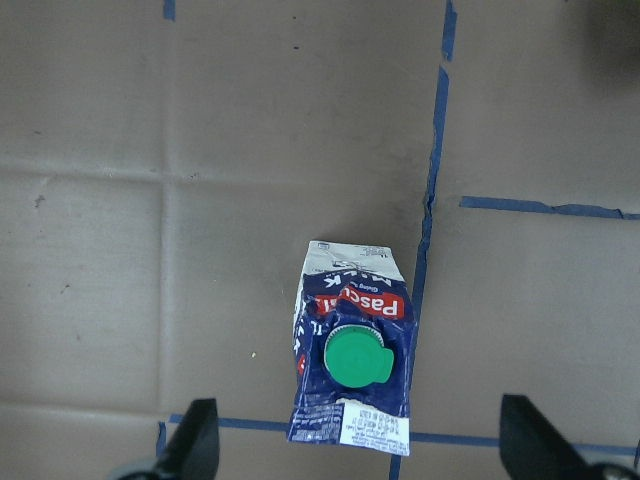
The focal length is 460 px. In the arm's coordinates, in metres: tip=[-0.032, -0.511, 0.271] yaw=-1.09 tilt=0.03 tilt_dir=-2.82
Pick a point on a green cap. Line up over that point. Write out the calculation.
Green cap: at (358, 360)
Going straight down, the gripper lands at: (347, 332)
Error right in the image ≈ 0.006 m
Error up in the image ≈ -0.015 m
Image right, in the arm's axes = (cos(yaw), sin(yaw)) = (cos(-1.09), sin(-1.09)) = (0.462, -0.887)
Image up, in the arm's axes = (-sin(yaw), cos(yaw)) = (0.887, 0.462)
Move = error right × image right + error up × image up = 0.006 × (0.462, -0.887) + (-0.015) × (0.887, 0.462) = (-0.011, -0.012) m
Target = tip + move = (-0.032, -0.511) + (-0.011, -0.012) = (-0.043, -0.523) m
Distance to move = √((-0.011)² + (-0.012)²) = 0.016 m
Lined up to begin with (within 0.02 m)? 0.016 < 0.02, so yes
